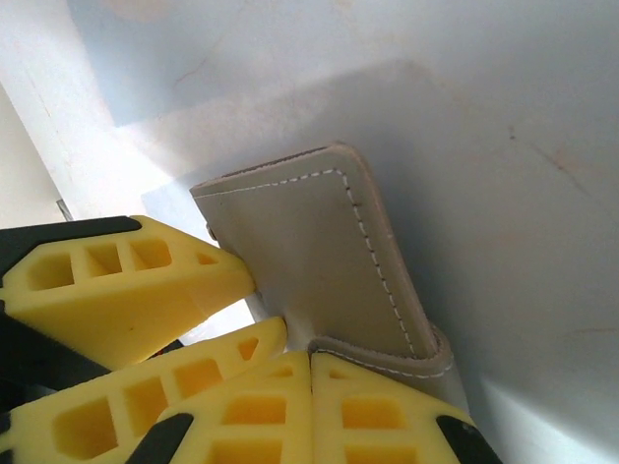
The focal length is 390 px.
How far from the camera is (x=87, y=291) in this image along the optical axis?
0.097 m

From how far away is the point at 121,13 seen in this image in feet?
0.434

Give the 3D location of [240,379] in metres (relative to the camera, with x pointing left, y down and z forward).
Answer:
(0.013, 0.029, 0.075)

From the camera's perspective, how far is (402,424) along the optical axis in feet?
0.213

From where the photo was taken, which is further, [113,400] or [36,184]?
[36,184]

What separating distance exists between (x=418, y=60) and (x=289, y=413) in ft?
0.204

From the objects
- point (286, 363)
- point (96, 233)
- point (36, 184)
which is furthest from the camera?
point (36, 184)

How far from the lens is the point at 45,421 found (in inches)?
2.94

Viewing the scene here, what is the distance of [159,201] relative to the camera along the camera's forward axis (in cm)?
20.3

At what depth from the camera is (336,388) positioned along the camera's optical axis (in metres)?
0.072

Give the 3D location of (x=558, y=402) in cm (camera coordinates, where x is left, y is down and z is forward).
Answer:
(-4.8, 3.3, 7.4)

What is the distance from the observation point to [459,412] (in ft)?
0.212

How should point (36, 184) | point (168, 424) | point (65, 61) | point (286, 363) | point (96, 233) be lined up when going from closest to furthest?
1. point (168, 424)
2. point (286, 363)
3. point (96, 233)
4. point (65, 61)
5. point (36, 184)

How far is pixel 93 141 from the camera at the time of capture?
0.816 ft

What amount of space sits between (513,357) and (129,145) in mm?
192

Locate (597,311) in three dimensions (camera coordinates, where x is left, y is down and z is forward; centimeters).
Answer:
(-4.5, 1.2, 6.0)

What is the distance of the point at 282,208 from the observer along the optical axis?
0.279 ft

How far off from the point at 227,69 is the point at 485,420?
10.9 centimetres

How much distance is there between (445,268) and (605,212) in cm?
3.1

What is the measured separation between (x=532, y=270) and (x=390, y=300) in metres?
0.025

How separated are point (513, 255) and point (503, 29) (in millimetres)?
36

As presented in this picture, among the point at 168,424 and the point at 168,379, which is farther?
the point at 168,379

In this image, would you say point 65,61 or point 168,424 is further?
point 65,61
